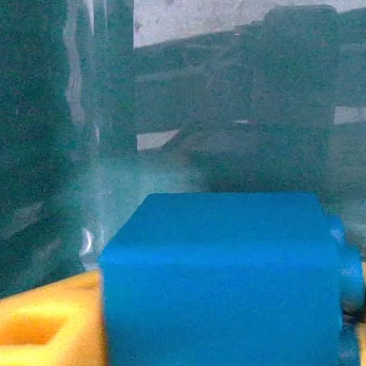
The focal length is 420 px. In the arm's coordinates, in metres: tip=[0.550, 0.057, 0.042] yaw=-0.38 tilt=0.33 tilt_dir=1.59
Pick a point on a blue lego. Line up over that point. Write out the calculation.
Blue lego: pixel (220, 292)
Going straight down, the gripper lands at: (242, 283)
Gap right in the image ≈ -0.001 m
Gap up in the image ≈ 0.011 m (measured parallel to the ground, though from here the point appears below the landing spot)
Image right, in the arm's axes = (cos(yaw), sin(yaw)) = (cos(-0.38), sin(-0.38)) = (0.929, -0.371)
Image up, in the arm's axes = (-sin(yaw), cos(yaw)) = (0.371, 0.929)
Move = gap right · image right + gap up · image up = -0.001 · (0.929, -0.371) + 0.011 · (0.371, 0.929) = (0.003, 0.011) m
New position = tip + move = (0.550, 0.057) + (0.003, 0.011) = (0.553, 0.068) m
Distance to move = √(0.003² + 0.011²) = 0.011 m
Lined up before the move (within 0.02 m)? 0.011 < 0.02, so yes
